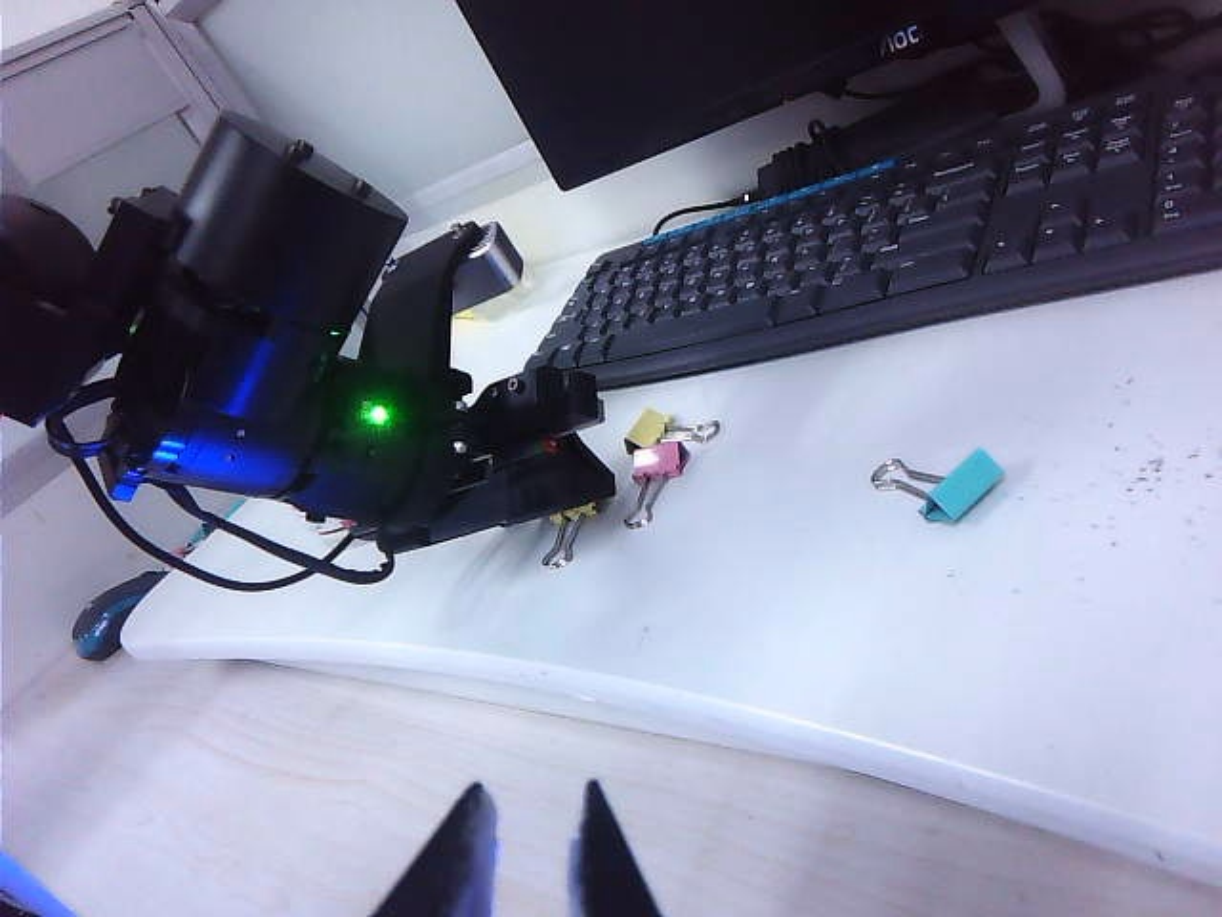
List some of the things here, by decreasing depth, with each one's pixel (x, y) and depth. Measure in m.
black computer monitor: [600, 88]; 0.554 m
black keyboard: [1119, 188]; 0.361 m
teal binder clip: [957, 491]; 0.283 m

